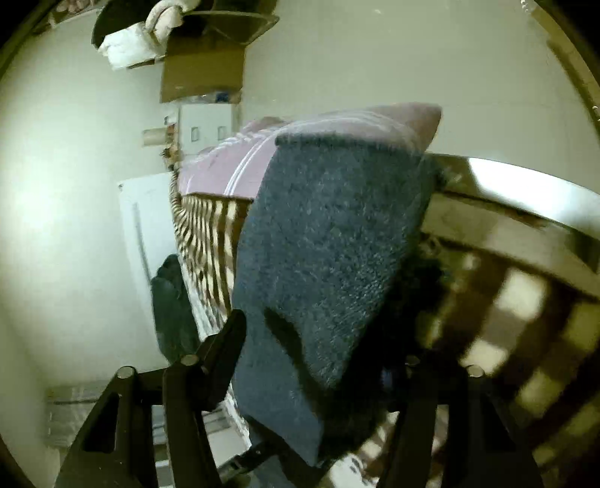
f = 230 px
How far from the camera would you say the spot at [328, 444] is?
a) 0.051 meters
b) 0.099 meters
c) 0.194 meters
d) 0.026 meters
b
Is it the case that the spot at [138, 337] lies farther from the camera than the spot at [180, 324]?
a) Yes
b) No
a
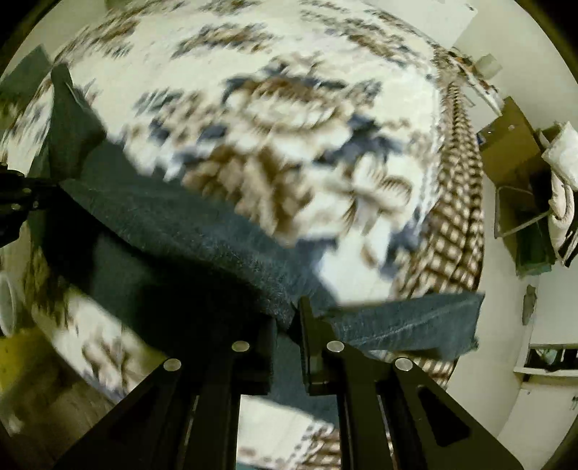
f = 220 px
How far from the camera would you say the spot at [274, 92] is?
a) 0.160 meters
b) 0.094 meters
a
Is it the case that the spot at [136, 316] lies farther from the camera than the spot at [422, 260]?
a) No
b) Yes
a
